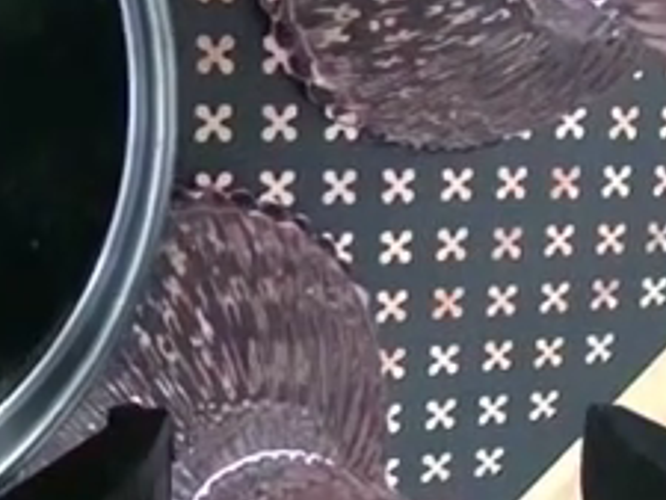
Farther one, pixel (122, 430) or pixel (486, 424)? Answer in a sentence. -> My answer is pixel (486, 424).
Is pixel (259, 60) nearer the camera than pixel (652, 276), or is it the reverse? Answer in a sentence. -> Pixel (259, 60) is the nearer one.
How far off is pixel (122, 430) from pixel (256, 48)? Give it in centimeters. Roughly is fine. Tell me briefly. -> 8 centimetres
